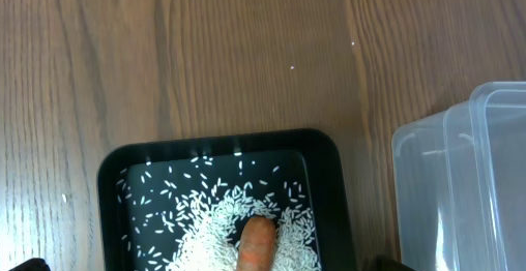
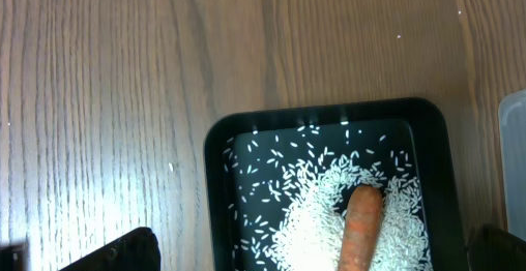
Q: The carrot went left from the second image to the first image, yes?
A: yes
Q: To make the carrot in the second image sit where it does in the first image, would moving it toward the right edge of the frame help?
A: no
